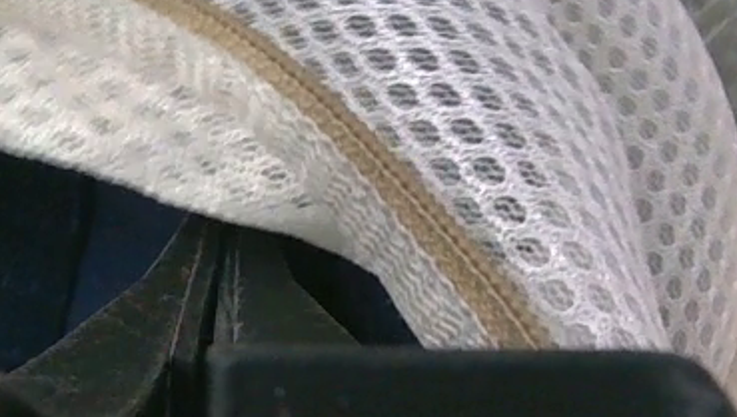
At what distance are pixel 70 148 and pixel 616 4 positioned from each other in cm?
8.6

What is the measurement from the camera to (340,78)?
9.8 cm

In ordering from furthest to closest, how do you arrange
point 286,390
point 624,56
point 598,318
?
point 624,56
point 598,318
point 286,390

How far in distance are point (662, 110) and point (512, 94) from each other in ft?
0.152

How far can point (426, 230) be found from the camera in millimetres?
93

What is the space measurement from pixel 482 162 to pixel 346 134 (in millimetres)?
15

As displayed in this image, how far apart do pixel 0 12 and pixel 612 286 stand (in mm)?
78

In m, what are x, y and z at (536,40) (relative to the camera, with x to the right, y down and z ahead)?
(0.021, -0.021, 0.110)

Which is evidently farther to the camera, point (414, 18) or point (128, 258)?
point (128, 258)

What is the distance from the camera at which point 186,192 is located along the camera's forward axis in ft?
0.341

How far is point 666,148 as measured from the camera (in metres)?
0.138

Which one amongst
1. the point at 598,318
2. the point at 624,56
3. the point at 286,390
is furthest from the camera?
the point at 624,56

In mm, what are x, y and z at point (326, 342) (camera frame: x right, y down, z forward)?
(-4, 13, 88)

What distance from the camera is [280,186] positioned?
103 millimetres

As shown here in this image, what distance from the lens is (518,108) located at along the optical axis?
0.101 metres

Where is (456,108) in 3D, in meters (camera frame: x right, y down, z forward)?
(0.010, -0.011, 0.098)

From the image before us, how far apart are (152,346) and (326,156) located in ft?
0.091

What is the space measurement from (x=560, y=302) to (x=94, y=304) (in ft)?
0.302

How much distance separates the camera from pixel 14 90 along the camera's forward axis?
0.105m

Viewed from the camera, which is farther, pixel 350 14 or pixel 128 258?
pixel 128 258

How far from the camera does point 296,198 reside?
0.104 metres

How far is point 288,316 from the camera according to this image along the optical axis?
9.5 cm
